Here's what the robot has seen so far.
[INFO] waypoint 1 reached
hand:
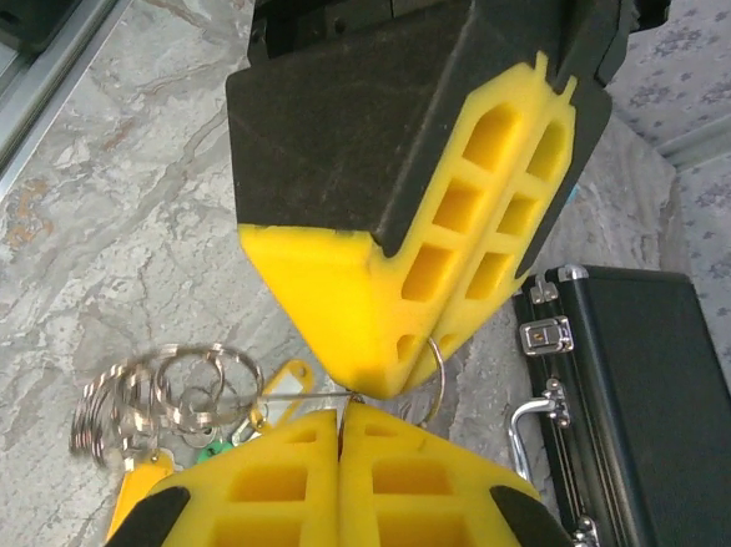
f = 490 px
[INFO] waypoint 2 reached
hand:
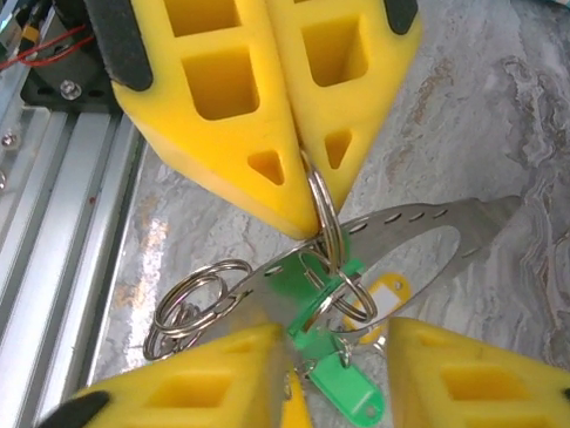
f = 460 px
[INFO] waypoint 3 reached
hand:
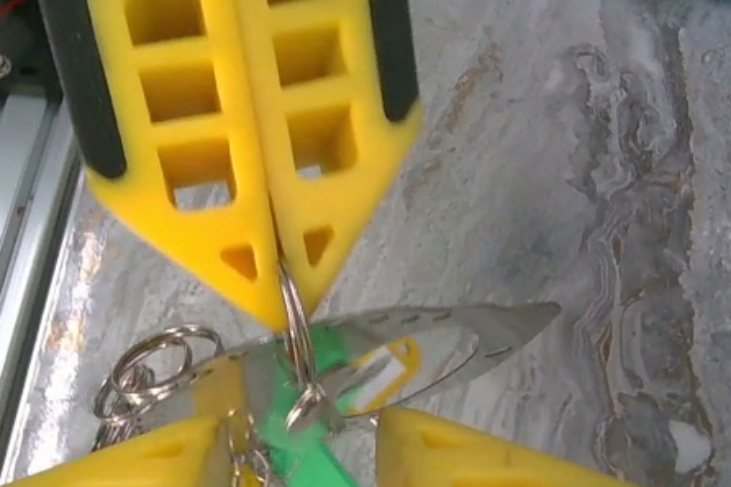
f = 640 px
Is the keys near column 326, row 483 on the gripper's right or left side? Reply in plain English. Pretty sure it's right.
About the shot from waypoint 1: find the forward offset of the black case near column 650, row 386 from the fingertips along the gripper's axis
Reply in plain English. Around 8.6 in forward.
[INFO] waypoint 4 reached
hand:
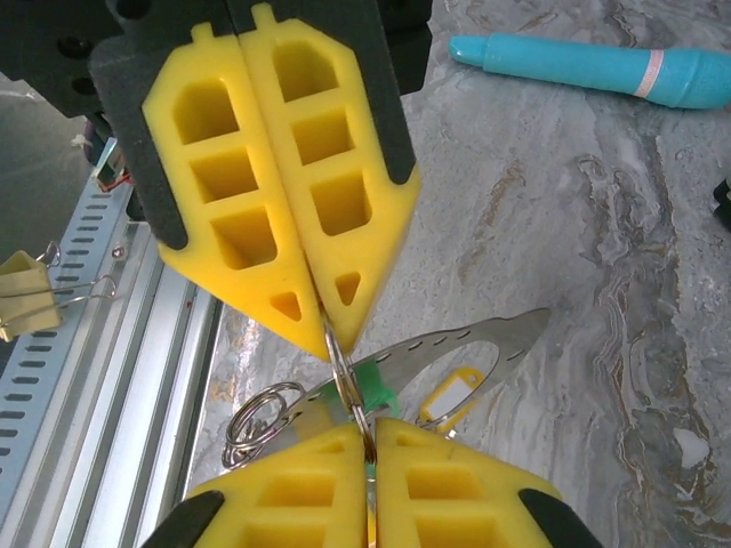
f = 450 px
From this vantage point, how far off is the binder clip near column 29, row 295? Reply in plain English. That's 10.9 in.
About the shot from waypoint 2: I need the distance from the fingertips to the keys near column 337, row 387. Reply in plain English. The gap is 6.3 in.
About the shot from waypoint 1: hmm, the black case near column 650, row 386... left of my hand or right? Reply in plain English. right
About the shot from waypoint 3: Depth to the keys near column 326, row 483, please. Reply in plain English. Maybe 9.9 in.
